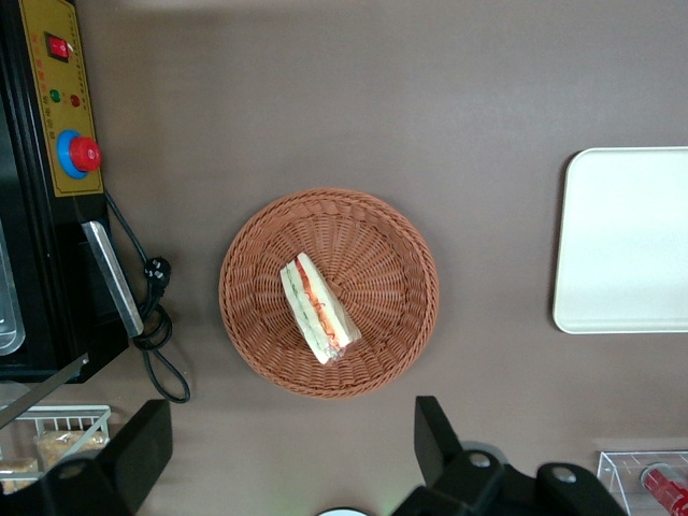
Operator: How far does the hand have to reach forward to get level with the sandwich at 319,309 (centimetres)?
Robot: It's 35 centimetres.
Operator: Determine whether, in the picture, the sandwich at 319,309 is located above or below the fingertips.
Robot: The sandwich at 319,309 appears above the fingertips in the picture.
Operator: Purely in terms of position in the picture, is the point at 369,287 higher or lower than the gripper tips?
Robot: The point at 369,287 is higher in the picture.
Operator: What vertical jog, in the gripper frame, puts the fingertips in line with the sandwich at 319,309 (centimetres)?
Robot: It's 6 centimetres down.
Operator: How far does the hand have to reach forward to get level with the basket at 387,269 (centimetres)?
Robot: It's 43 centimetres.
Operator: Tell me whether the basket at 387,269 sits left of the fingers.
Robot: No
